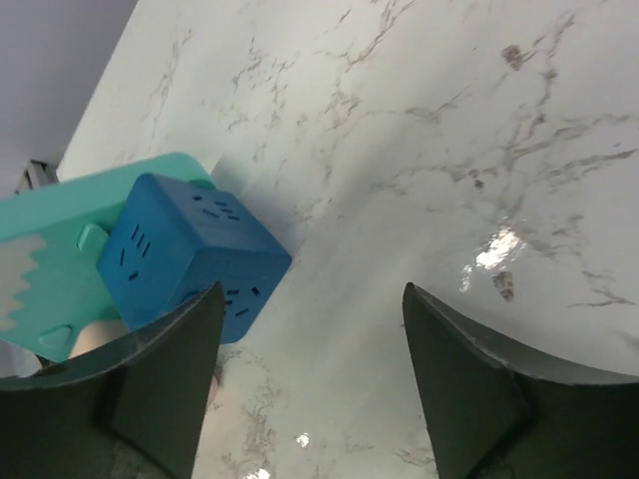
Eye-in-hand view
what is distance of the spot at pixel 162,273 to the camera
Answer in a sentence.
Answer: The camera sees the spot at pixel 162,273 at a depth of 6.2 inches.
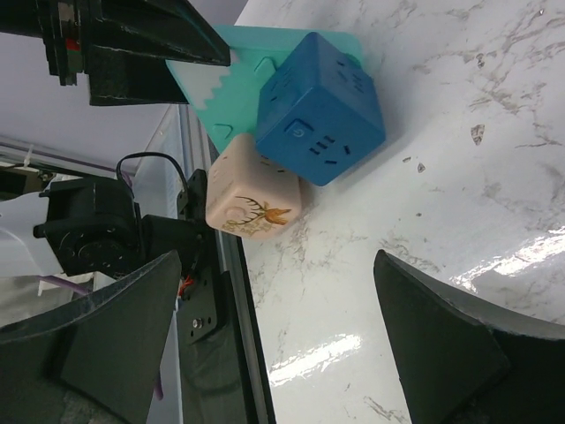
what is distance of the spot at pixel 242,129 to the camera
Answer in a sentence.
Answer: The camera sees the spot at pixel 242,129 at a depth of 10.1 inches.
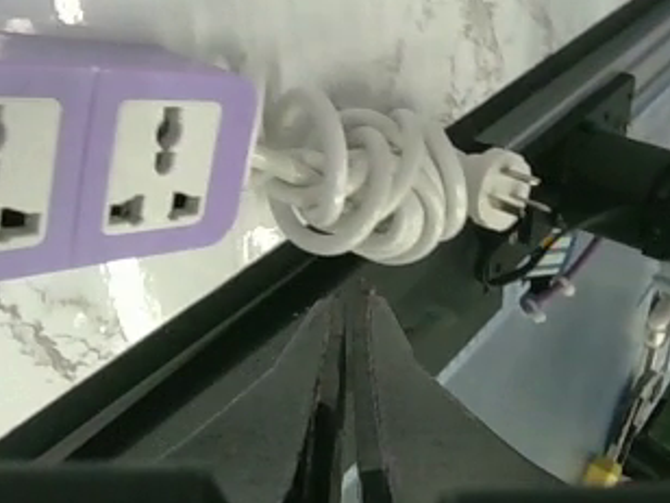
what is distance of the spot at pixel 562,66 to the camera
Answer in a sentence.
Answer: The camera sees the spot at pixel 562,66 at a depth of 19.8 inches.
